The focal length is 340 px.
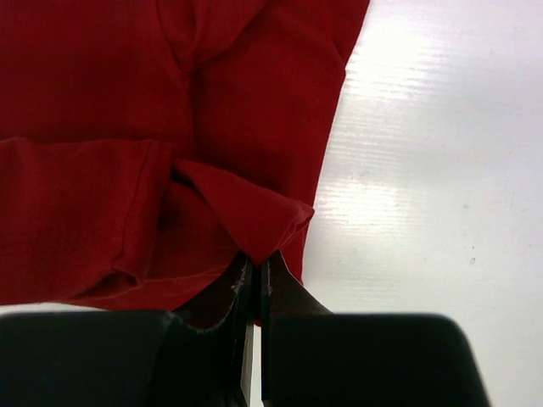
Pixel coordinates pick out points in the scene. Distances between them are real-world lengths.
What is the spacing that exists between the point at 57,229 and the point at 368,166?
6.96 inches

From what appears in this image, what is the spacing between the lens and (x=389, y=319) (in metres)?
0.03

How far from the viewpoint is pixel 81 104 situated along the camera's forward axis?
0.643ft

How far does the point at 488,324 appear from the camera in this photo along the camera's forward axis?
0.887 ft

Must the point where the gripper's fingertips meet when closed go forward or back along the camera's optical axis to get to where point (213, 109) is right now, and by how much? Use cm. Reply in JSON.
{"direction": "forward", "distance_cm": 5.0}

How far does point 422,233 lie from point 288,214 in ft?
0.48

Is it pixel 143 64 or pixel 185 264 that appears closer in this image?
pixel 185 264

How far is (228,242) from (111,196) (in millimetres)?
54

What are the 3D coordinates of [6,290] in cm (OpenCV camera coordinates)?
(-10.7, 3.4, 13.3)

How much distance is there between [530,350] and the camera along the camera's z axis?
0.923ft

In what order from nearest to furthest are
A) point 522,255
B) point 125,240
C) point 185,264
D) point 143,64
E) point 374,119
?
point 125,240 < point 185,264 < point 143,64 < point 374,119 < point 522,255

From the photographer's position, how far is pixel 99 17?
178 mm

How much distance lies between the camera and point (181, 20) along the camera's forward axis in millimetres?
170

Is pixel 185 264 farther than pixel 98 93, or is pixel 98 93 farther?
pixel 98 93

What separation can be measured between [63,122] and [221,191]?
0.420 feet

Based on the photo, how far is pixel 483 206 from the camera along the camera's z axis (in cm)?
23.2

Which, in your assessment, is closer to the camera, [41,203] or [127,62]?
[41,203]

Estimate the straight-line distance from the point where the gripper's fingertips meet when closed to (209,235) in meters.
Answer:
0.02

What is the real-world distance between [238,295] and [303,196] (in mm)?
132

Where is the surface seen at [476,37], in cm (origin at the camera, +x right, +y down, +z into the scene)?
(11.8, -9.8, 19.3)

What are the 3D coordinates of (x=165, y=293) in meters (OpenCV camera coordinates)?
(-0.062, 0.050, 0.190)

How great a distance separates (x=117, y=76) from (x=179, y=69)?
37 mm

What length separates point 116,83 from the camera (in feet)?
0.62

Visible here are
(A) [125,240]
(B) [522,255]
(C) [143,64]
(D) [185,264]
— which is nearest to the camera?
(A) [125,240]

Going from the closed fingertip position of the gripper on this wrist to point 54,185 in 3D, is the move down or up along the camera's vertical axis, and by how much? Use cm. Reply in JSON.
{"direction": "up", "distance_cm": 2.8}

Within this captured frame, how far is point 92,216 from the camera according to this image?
0.457 feet

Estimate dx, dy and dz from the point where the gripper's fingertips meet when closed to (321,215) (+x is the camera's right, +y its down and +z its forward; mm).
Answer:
(39, -12, 83)
